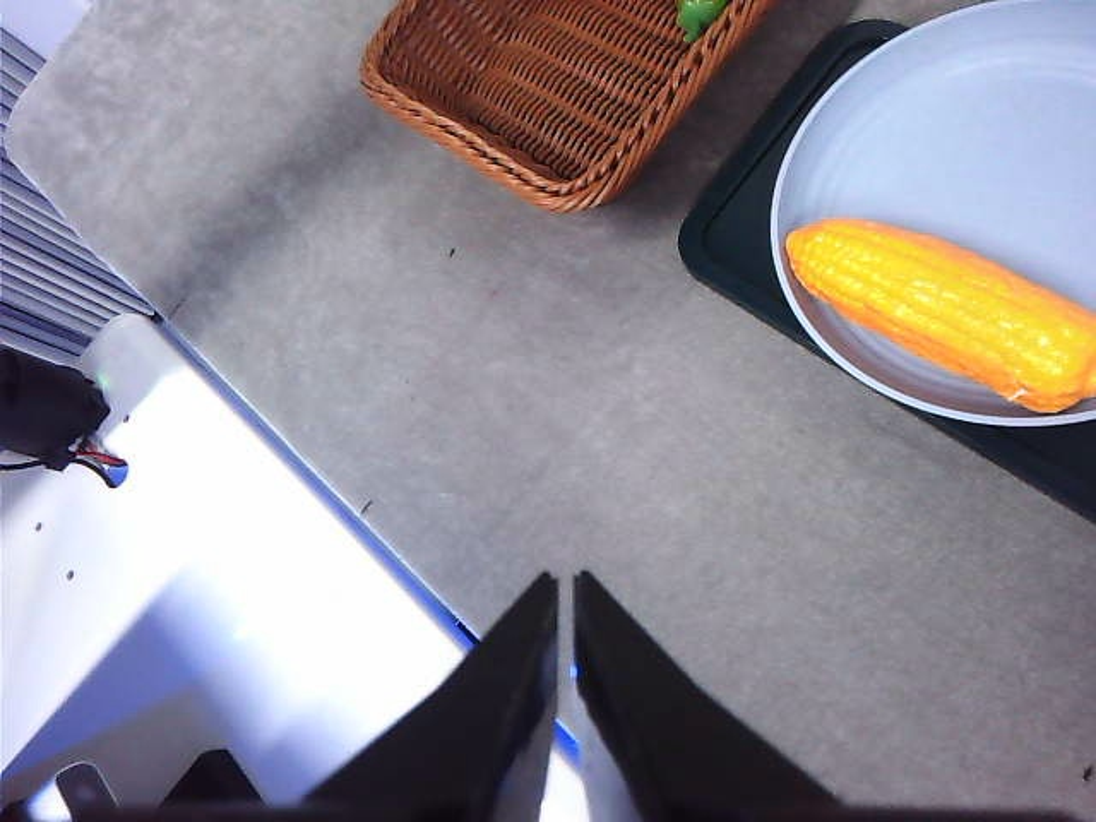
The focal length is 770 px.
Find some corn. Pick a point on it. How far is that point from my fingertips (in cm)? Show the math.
Where the fingertips would meet: pixel (567, 594), depth ≈ 12.3 cm
Corn: pixel (942, 309), depth ≈ 31.1 cm
Ahead = object depth - fingertip depth = 31.1 - 12.3 = 18.8 cm
Right of the fingertips ≈ 15.1 cm
Down from the fingertips ≈ -7.0 cm
Straight-line distance = √(ahead² + right² + down²) = √(18.8² + 15.1² + (-7.0)²) = 25.1 cm
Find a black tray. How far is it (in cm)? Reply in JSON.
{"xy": [754, 257], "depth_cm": 39.1}
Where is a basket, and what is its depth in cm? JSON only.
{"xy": [533, 77], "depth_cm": 47.8}
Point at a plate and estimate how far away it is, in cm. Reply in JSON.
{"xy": [925, 120], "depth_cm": 37.3}
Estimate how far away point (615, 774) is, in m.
0.081
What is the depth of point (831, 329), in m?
0.354
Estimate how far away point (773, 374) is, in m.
0.373
